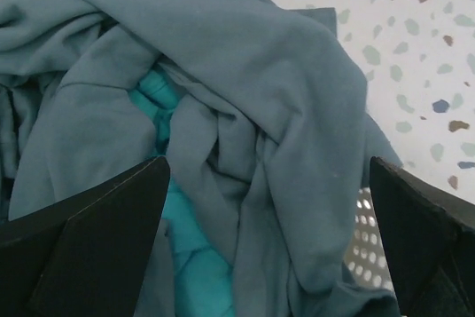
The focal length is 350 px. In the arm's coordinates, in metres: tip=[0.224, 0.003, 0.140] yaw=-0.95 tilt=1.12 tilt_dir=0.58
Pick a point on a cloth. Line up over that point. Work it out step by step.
Cloth: pixel (268, 137)
Where the gripper would land: (263, 175)
Error right in the picture ≈ 0.002 m
Error up in the picture ≈ 0.022 m
Picture right, in the arm's axes = (cos(yaw), sin(yaw)) = (cos(-0.95), sin(-0.95)) = (0.582, -0.813)
Picture up, in the arm's axes = (-sin(yaw), cos(yaw)) = (0.813, 0.582)
Move = error right × picture right + error up × picture up = 0.002 × (0.582, -0.813) + 0.022 × (0.813, 0.582) = (0.019, 0.011) m
New position = tip + move = (0.224, 0.003) + (0.019, 0.011) = (0.243, 0.014) m
Length of the move = √(0.019² + 0.011²) = 0.022 m
Lined up to begin with (within 0.02 m)? 0.022 ≥ 0.02, so no
